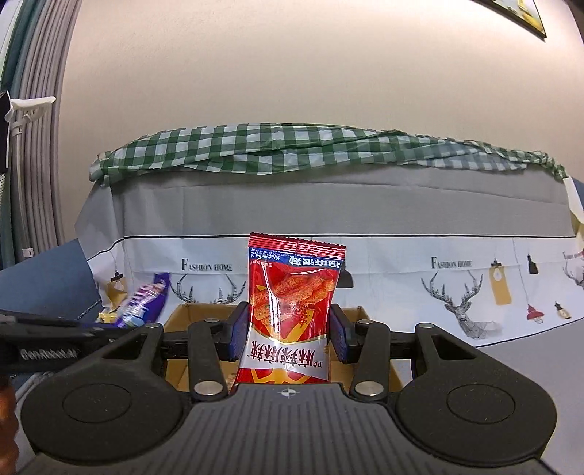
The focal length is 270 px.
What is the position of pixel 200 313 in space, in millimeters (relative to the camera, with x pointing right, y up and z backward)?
(-135, -104, -395)

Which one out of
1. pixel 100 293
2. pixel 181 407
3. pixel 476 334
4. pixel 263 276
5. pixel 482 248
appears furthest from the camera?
pixel 482 248

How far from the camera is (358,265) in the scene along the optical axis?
622 mm

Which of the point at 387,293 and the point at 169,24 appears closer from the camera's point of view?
the point at 387,293

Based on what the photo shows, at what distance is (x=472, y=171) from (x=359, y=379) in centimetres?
79.9

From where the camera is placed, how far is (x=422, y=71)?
691 mm

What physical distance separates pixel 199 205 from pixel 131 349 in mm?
599

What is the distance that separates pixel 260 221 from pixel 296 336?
20.86 inches

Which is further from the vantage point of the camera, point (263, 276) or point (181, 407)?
point (263, 276)

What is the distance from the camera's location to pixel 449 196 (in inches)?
24.83

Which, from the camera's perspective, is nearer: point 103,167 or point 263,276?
point 263,276

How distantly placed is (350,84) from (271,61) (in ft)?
0.830

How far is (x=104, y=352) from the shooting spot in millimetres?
67

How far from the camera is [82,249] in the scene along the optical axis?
0.547 m

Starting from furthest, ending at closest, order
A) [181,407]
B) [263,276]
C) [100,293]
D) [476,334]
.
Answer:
[100,293] > [476,334] > [263,276] > [181,407]

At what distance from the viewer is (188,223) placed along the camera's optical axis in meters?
0.638

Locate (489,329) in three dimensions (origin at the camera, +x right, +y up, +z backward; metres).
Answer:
(0.466, -0.196, -0.490)

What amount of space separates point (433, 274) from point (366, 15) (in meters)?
0.856

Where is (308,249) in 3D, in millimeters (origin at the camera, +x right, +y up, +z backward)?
(9, -2, -134)

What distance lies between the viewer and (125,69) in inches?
27.58

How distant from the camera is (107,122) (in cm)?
75.2

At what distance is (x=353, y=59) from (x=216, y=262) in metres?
0.730

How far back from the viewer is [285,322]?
0.123 m
